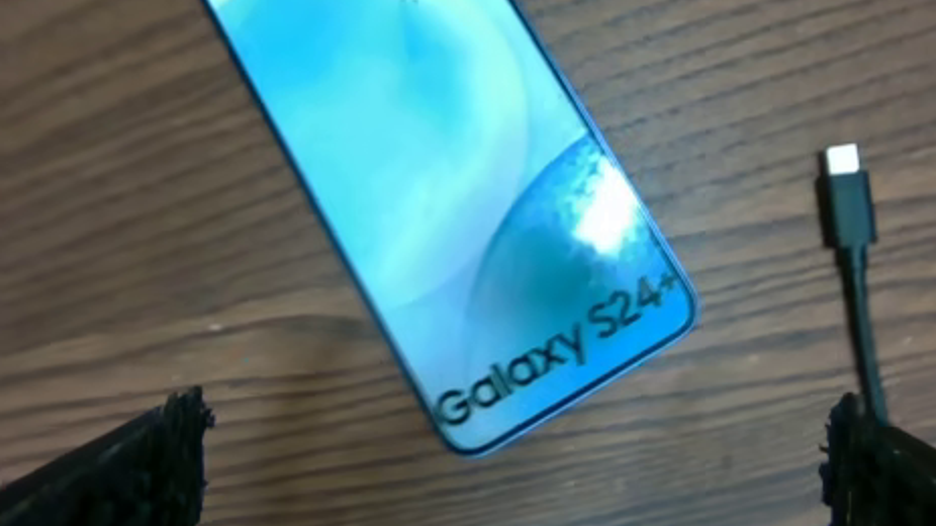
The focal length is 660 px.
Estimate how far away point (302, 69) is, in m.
0.18
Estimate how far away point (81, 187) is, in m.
0.19
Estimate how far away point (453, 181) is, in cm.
17.5
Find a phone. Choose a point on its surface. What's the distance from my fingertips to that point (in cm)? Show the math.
Where the fingertips would meet: pixel (514, 442), depth ≈ 9.5 cm
Phone: pixel (449, 148), depth ≈ 17.5 cm
Forward = object depth − fingertip depth = 17.5 − 9.5 = 8.0 cm
Right of the fingertips ≈ -1.8 cm
Down from the fingertips ≈ -5.0 cm
Total distance = √(forward² + right² + down²) = √(8.0² + (-1.8)² + (-5.0)²) = 9.6 cm
